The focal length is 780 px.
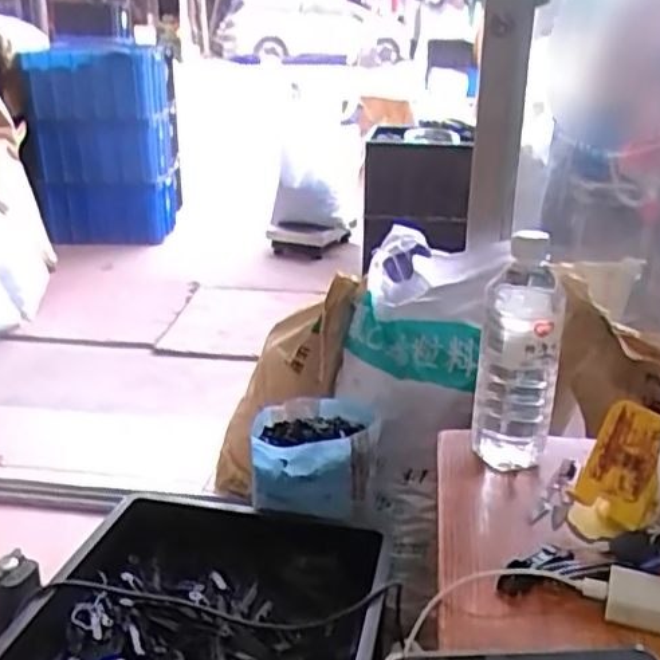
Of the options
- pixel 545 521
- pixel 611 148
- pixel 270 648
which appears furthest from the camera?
pixel 611 148

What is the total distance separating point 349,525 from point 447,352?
33.5 centimetres

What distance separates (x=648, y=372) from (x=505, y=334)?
0.643m

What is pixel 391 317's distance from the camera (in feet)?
4.479

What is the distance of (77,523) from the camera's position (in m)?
1.697

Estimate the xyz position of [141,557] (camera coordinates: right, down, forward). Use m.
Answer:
(-0.273, 0.329, 1.125)

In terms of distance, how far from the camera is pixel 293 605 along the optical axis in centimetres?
104.4

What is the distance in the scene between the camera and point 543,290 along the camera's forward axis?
2.226 feet

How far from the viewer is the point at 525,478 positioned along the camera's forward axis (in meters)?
0.703

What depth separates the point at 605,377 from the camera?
4.171ft

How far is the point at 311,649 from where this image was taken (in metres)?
0.953

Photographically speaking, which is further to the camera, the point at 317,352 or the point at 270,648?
the point at 317,352

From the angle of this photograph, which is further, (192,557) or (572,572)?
(192,557)

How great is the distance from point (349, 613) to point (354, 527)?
0.162m

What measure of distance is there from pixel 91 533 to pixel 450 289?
960mm

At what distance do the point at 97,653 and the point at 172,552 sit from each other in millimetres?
201

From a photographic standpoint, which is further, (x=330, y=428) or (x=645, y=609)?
(x=330, y=428)

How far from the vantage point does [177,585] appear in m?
1.054

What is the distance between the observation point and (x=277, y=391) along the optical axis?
5.001ft

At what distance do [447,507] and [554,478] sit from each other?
0.107 metres

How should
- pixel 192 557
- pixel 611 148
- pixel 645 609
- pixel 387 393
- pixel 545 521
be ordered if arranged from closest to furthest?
1. pixel 645 609
2. pixel 545 521
3. pixel 192 557
4. pixel 387 393
5. pixel 611 148

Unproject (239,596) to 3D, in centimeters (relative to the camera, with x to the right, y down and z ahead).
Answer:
(-12.2, 35.9, 104.7)

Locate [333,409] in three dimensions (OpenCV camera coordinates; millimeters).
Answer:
(5, 128, 1247)
